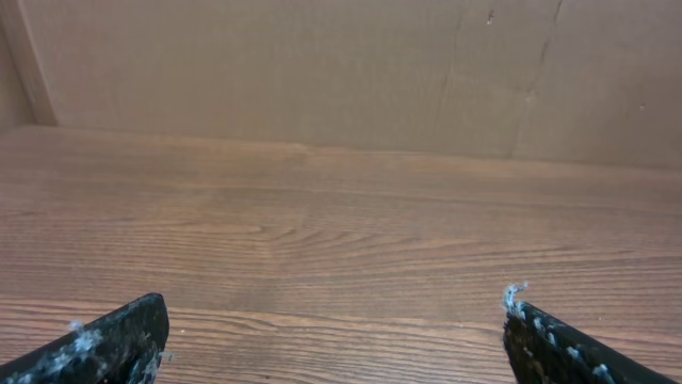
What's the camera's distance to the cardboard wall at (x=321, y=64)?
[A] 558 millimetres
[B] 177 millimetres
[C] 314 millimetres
A
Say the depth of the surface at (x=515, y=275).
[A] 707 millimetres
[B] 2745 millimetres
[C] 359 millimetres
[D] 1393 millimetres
C
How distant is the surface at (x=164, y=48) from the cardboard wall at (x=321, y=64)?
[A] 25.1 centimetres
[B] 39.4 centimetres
A
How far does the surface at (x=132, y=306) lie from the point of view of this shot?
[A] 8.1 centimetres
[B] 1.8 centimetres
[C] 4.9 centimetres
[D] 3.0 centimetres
A
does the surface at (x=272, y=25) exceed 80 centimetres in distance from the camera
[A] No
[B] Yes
A
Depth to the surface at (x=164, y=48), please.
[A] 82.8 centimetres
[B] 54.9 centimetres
B
